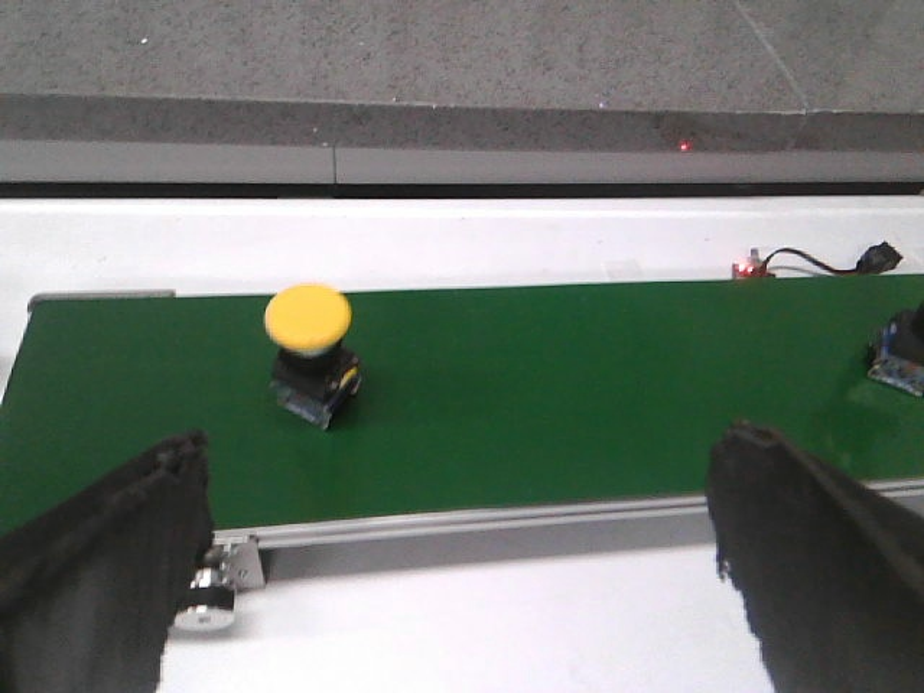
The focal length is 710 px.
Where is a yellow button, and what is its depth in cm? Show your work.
Pixel: (306, 318)
Edges: (264, 319), (350, 319)
Apparent span = 350 - 264 = 86 px
Actual span ≈ 3.7 cm
Distance = focal length · actual span / apparent span = 710 · 3.7 / 86 = 30.5 cm
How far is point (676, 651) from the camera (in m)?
0.381
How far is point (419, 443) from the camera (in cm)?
36.6
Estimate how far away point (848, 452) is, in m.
0.387
